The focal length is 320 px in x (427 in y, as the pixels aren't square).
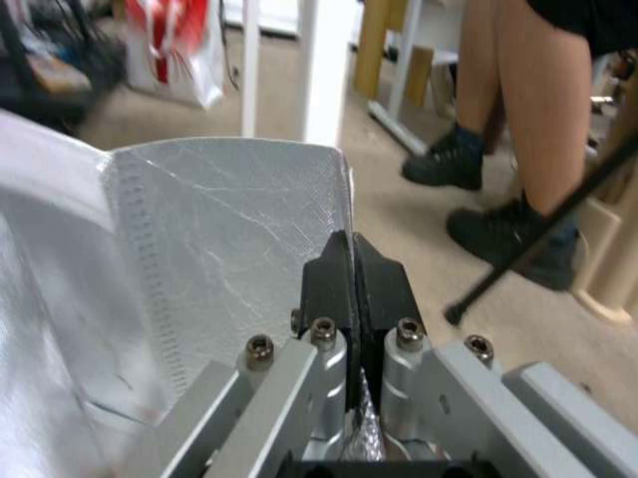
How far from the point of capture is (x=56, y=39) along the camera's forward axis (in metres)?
1.097

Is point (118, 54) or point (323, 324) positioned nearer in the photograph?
point (323, 324)

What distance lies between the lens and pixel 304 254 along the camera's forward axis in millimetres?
175

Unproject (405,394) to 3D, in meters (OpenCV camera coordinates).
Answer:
(0.023, 0.031, 0.089)

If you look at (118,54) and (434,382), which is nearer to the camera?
(434,382)

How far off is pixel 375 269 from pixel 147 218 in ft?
0.414

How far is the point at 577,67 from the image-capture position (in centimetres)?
55.6

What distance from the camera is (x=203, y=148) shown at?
0.549ft

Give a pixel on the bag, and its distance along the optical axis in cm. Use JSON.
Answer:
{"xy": [219, 226], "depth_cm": 17.8}

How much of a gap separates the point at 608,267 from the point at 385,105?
1208 mm

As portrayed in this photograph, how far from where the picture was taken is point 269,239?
176mm

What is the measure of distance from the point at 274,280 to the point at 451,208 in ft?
2.953

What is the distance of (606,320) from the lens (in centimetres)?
71.5

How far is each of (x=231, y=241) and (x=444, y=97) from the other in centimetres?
188.3

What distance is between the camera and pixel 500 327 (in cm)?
62.8

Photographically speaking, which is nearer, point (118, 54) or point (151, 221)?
point (151, 221)

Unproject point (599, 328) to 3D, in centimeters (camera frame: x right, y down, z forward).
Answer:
(59.5, 13.7, 69.2)

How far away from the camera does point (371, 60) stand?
1761 mm
